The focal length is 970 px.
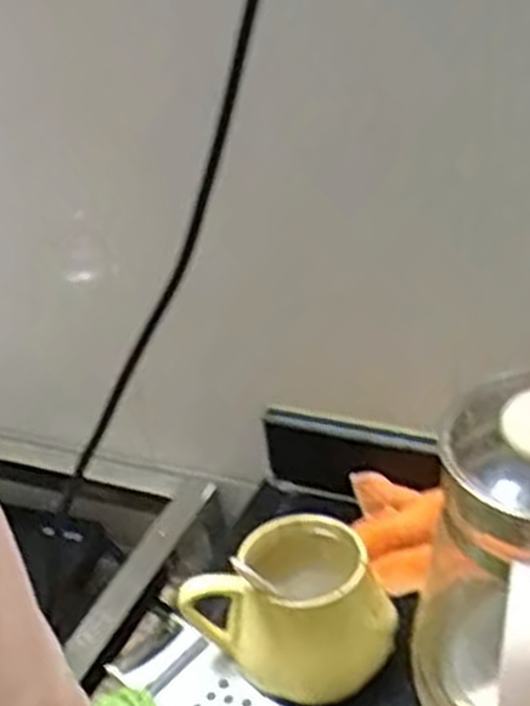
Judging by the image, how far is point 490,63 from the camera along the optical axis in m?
0.610

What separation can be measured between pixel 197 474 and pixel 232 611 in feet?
0.741

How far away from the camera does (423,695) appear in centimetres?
51.9

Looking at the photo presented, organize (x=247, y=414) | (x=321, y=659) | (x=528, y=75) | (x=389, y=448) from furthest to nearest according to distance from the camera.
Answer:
(x=247, y=414), (x=389, y=448), (x=528, y=75), (x=321, y=659)

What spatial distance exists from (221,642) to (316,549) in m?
0.081

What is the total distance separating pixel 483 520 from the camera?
0.428m

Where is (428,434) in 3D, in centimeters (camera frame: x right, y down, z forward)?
(10.8, 5.4, 64.0)

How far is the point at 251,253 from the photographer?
0.720 meters

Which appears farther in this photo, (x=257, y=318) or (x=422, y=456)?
(x=257, y=318)

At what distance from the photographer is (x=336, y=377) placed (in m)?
0.679

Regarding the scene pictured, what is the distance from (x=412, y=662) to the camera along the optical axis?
20.99 inches

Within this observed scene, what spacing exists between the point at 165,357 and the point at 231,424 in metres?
0.081

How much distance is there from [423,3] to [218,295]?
24.6 centimetres

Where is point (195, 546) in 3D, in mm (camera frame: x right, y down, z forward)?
(-57, 157, 778)

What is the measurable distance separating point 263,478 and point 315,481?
0.047m

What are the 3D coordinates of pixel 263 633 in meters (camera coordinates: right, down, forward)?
(-0.001, 0.160, 0.539)

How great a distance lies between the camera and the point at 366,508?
670mm

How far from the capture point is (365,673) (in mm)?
532

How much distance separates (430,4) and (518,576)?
374mm

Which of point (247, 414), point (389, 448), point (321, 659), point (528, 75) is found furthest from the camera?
point (247, 414)

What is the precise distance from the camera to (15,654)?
12.12 inches

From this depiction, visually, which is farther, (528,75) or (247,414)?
(247,414)
